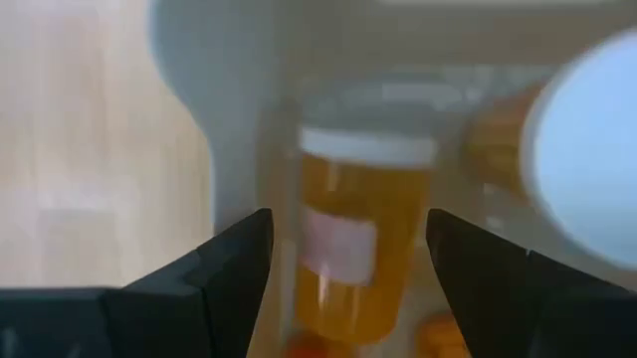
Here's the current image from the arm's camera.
1. camera to the spot at pixel (x=24, y=286) distance pls
17.1 cm.
2. camera to the spot at pixel (x=176, y=175) distance pls
14.9 cm.
3. camera to the spot at pixel (x=75, y=232) distance pls
16.2 cm.
4. camera to the spot at pixel (x=276, y=344) distance pls
14.6 cm.
5. camera to the spot at pixel (x=68, y=55) distance pls
15.4 cm.
